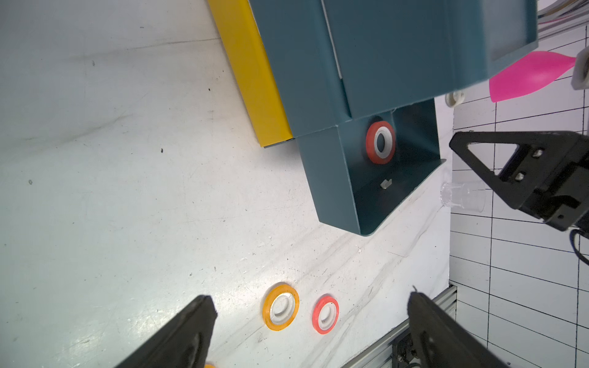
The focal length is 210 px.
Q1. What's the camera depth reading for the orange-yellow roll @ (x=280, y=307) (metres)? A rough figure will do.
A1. 0.30 metres

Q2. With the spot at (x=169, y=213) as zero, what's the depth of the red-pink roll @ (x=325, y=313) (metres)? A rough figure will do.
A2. 0.14 metres

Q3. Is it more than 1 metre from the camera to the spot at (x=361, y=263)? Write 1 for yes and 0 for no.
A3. 0

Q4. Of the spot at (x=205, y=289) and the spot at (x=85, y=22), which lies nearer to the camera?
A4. the spot at (x=85, y=22)

